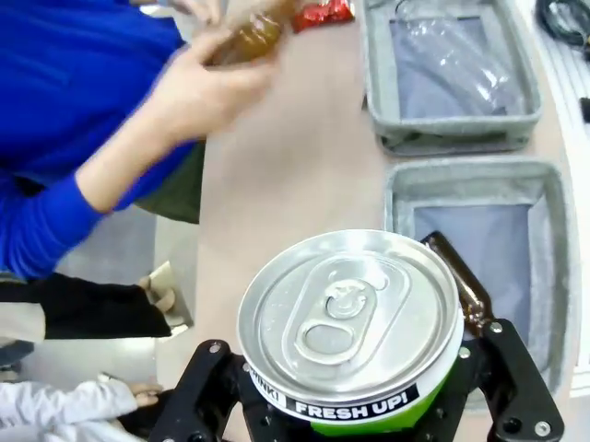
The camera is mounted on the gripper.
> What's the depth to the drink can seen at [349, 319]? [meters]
0.086 metres.
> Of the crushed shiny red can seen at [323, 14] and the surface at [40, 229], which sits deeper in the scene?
The crushed shiny red can seen at [323, 14].
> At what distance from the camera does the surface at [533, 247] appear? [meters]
0.351 metres.
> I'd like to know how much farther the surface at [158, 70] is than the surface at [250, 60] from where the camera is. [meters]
0.203 metres.
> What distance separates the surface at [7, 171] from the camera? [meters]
0.349 metres.
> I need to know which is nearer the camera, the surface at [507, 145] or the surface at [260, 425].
The surface at [260, 425].
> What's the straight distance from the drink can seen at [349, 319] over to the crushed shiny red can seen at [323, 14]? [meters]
0.591 metres.
